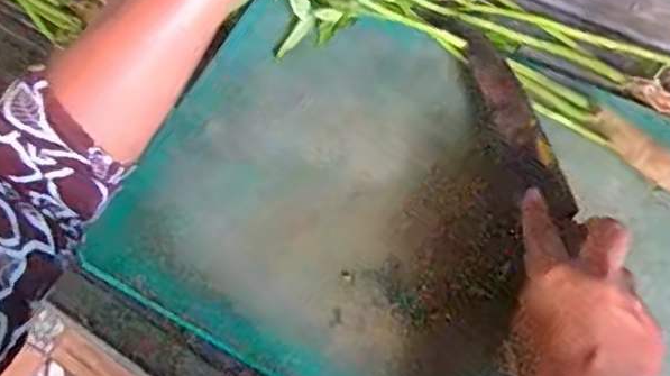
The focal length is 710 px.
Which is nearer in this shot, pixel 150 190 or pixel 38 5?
pixel 150 190

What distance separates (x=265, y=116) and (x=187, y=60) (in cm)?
14.9

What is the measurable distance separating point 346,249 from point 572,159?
0.177 meters

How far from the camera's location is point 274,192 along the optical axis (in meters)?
0.522

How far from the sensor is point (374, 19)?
57.6cm

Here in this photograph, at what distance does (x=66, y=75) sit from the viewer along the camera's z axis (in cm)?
37.2

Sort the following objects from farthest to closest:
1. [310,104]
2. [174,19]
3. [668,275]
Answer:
[310,104] > [668,275] > [174,19]

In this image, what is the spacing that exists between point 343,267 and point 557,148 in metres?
0.179

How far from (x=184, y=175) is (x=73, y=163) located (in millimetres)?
149

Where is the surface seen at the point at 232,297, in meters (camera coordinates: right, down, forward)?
(-0.072, 0.074, 0.503)

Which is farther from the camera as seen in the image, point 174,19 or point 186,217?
point 186,217

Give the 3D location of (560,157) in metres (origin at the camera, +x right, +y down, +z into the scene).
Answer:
(0.162, -0.024, 0.526)

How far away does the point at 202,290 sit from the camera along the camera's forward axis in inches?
19.83

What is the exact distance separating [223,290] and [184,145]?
11.5 cm

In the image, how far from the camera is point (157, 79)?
39.1 cm

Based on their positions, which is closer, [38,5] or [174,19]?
[174,19]

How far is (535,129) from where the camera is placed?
0.518 metres

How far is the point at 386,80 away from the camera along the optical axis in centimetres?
54.7

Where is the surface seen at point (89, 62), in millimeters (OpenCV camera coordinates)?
(-135, -69, 373)

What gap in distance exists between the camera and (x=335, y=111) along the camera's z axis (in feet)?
1.771

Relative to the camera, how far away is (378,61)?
0.556 metres

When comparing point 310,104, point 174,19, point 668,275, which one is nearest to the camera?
point 174,19

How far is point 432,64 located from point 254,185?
167 mm
